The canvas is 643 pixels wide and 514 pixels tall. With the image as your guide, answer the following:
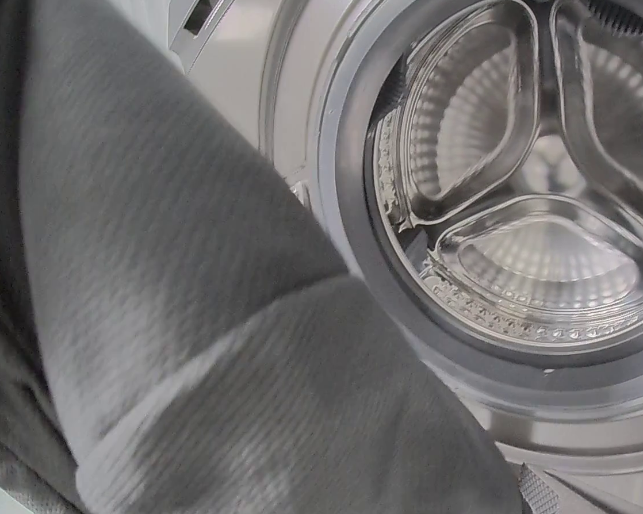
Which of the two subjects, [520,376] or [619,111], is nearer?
[520,376]

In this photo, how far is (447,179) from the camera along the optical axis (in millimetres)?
480

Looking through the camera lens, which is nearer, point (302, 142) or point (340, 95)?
point (340, 95)

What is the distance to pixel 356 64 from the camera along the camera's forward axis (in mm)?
196

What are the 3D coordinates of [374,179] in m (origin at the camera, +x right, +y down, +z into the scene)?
(0.052, -0.080, 0.302)

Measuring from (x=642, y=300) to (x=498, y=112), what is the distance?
35.7cm

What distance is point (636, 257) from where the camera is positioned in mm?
285

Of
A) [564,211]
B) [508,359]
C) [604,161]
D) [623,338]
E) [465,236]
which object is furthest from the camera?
[465,236]

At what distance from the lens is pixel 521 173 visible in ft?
1.24

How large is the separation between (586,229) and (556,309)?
0.13 metres

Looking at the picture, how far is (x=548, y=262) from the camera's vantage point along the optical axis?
1.247 ft

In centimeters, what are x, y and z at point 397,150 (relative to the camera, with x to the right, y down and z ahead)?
(12.9, -19.2, 51.4)

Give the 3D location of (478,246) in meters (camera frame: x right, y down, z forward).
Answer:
(0.264, -0.026, 0.468)

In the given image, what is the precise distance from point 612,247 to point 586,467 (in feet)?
1.07

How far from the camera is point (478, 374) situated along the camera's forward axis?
223mm

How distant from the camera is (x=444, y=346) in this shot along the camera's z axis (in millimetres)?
259

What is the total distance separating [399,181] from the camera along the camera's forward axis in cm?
53.4

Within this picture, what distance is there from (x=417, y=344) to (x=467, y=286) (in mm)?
282

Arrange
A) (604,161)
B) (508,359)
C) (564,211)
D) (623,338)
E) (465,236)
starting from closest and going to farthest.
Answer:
(623,338) → (508,359) → (604,161) → (564,211) → (465,236)

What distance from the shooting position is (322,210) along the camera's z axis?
270 mm

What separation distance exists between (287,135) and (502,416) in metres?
0.32

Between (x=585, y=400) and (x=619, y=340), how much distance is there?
74 millimetres
